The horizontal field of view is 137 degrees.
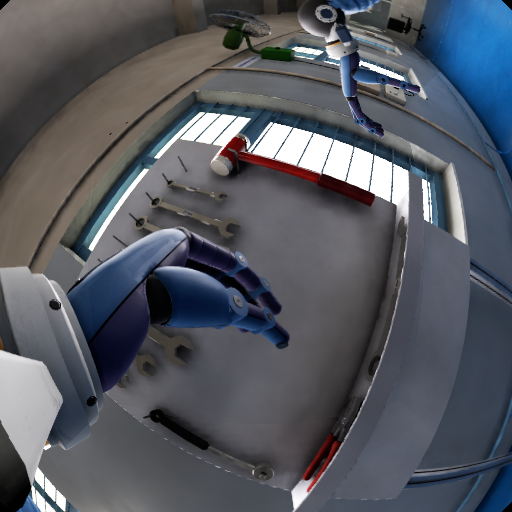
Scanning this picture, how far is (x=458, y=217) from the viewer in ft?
1.869

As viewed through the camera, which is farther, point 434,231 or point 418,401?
point 434,231

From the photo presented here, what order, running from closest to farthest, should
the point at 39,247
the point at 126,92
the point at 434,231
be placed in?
the point at 434,231 → the point at 39,247 → the point at 126,92

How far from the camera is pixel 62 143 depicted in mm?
967

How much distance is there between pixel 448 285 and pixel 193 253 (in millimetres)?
512

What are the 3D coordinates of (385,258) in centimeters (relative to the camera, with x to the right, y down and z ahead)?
(25.5, 0.5, 36.9)

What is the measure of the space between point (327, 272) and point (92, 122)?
1.745 meters

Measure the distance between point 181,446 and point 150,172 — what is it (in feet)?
2.048

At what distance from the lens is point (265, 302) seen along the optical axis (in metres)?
0.181

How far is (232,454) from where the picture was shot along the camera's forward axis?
25.1 centimetres

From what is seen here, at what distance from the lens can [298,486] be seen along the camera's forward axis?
20.8cm

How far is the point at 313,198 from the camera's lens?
42.7 cm

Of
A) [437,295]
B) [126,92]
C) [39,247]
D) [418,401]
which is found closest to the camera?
[418,401]

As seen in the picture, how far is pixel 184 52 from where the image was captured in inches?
58.64

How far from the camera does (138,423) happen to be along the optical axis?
38.5 cm

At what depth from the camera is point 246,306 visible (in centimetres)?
13.3

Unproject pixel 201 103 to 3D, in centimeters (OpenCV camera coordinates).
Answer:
(-32.6, -91.2, 102.5)

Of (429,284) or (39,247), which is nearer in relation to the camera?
(429,284)

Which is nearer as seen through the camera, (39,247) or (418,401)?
(418,401)

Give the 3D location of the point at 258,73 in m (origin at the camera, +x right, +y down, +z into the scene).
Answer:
(0.016, -1.163, 1.015)

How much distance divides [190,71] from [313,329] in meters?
1.812

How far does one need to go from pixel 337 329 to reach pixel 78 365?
0.356 meters

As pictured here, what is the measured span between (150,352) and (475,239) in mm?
1104
